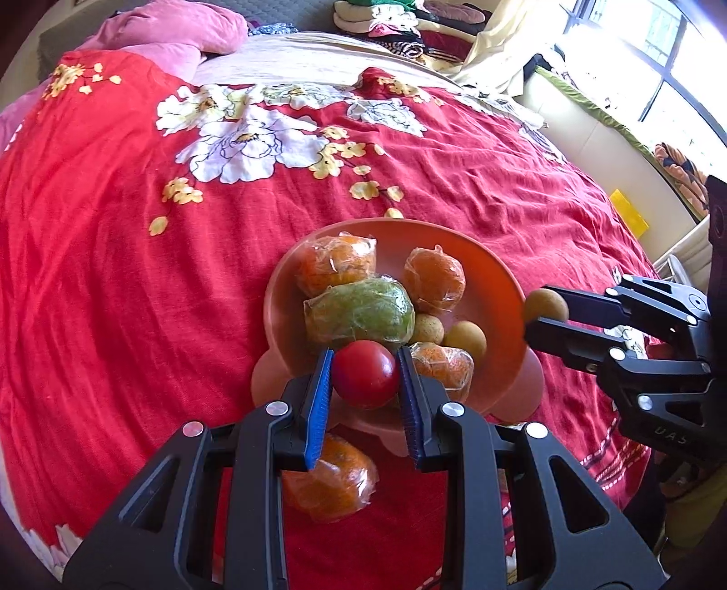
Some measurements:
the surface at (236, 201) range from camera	18.0 cm
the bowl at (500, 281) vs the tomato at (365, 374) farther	the bowl
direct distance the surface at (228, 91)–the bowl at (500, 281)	43.9 cm
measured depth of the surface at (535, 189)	28.9 cm
